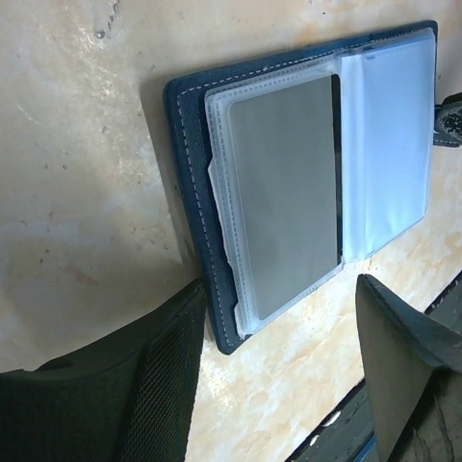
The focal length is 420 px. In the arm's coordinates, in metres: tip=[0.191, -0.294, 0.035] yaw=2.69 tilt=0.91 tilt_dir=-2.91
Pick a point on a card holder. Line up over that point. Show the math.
Card holder: pixel (302, 130)
Going straight down, the gripper lands at: (261, 274)
Gap right in the picture ≈ 0.020 m
Gap up in the picture ≈ 0.052 m
Picture right, in the arm's axes = (cos(yaw), sin(yaw)) = (cos(2.69), sin(2.69)) = (-0.900, 0.436)
Picture up, in the arm's axes = (-sin(yaw), cos(yaw)) = (-0.436, -0.900)
Move = gap right × picture right + gap up × picture up = 0.020 × (-0.900, 0.436) + 0.052 × (-0.436, -0.900) = (-0.041, -0.038) m
Goal = tip + move = (0.191, -0.294) + (-0.041, -0.038) = (0.150, -0.332) m
Length of the move = √((-0.041)² + (-0.038)²) = 0.056 m
Already lined up (within 0.02 m)? 0.056 ≥ 0.02, so no
